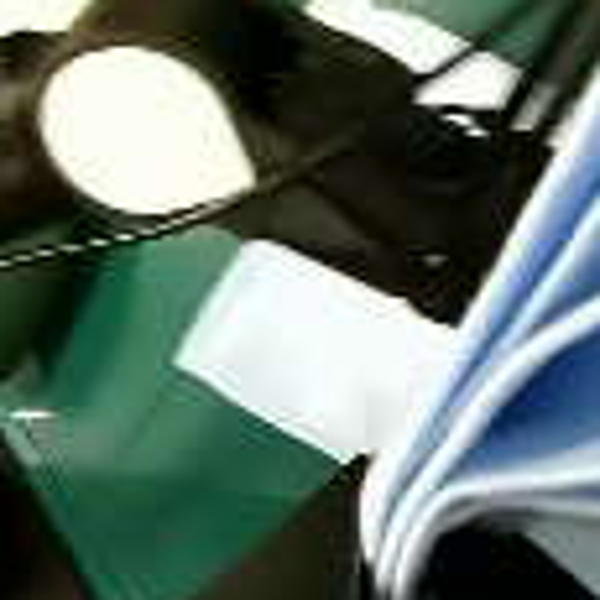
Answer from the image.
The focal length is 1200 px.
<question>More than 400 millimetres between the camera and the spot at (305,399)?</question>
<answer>yep</answer>
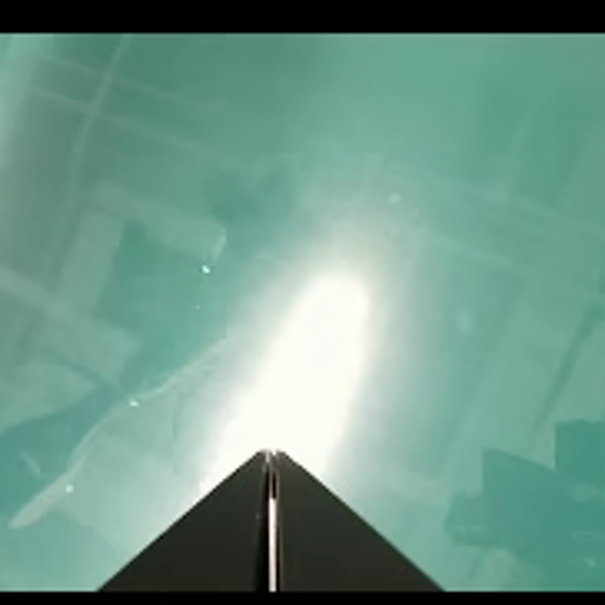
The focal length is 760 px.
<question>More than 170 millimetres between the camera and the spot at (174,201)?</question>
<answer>yep</answer>
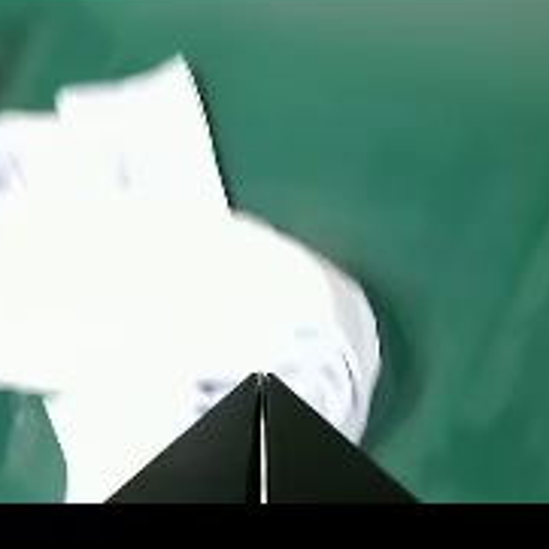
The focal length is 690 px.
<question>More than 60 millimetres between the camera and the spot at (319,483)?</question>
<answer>yep</answer>
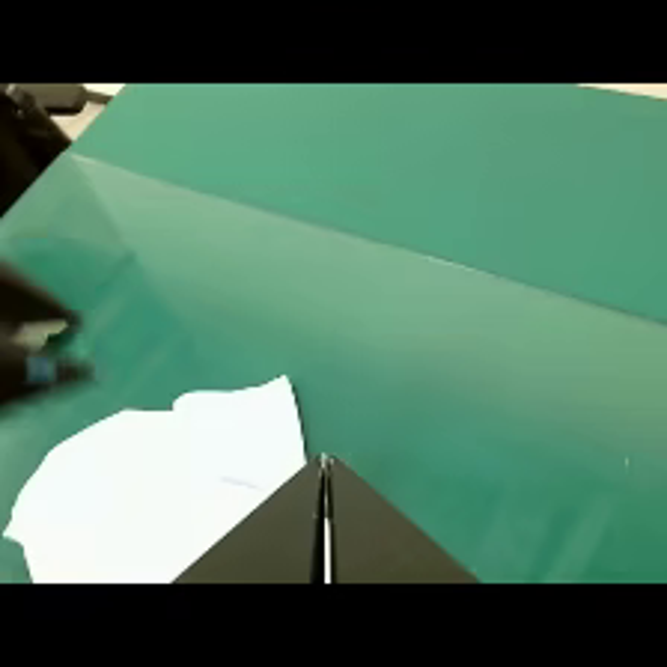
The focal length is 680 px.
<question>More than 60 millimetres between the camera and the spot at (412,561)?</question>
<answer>yep</answer>
